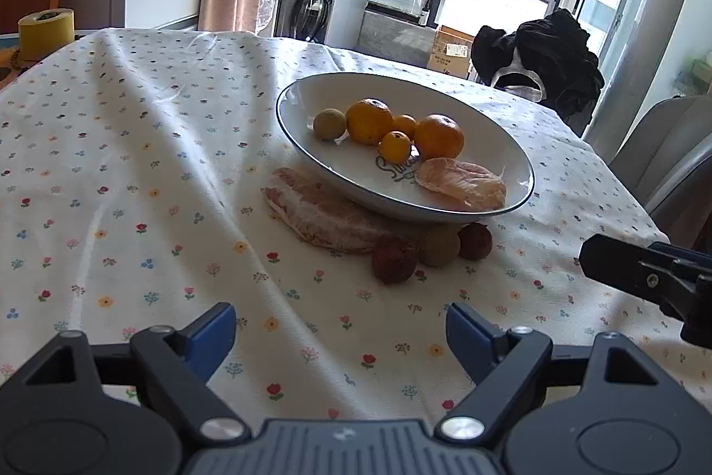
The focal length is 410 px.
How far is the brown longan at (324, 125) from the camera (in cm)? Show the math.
Physical size ≈ 2.7 cm
Edges: (312, 125), (346, 125)
Apparent size = 346 − 312 = 34 px
Distance from the camera = focal length × physical size ÷ apparent size = 410 × 2.7 ÷ 34 = 32.6 cm
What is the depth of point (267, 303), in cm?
19.4
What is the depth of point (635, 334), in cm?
23.3
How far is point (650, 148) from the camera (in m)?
1.004
